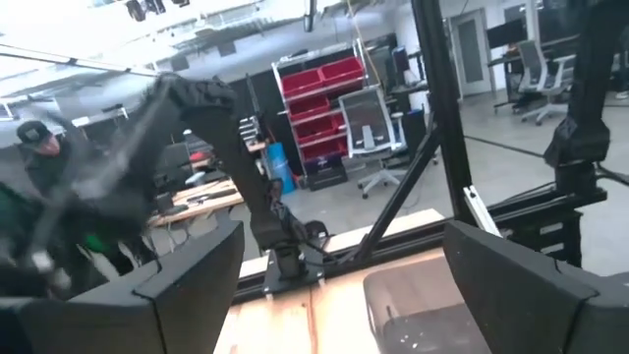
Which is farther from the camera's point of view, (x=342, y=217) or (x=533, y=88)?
(x=533, y=88)

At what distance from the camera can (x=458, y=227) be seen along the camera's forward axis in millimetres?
99

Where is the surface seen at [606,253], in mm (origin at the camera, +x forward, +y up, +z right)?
(1651, -385, 1520)

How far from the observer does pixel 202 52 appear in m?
4.232

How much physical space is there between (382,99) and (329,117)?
2.600 feet

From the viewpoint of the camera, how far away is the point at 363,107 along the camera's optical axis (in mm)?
3291

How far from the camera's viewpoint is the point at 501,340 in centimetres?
8.0

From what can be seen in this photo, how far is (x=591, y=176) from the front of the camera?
0.607 metres

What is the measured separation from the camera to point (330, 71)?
3.911 m

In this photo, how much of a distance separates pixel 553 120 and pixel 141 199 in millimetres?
4867

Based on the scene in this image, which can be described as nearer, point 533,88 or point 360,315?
point 360,315

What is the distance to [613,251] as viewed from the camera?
5.396ft

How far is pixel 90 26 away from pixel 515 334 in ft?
15.690

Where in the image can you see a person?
(44, 161)

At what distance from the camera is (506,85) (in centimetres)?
454.9

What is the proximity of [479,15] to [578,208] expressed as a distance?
16.325 feet

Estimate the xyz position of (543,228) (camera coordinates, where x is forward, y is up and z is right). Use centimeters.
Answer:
(61.6, -9.6, 44.4)

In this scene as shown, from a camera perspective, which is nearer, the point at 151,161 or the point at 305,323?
the point at 151,161
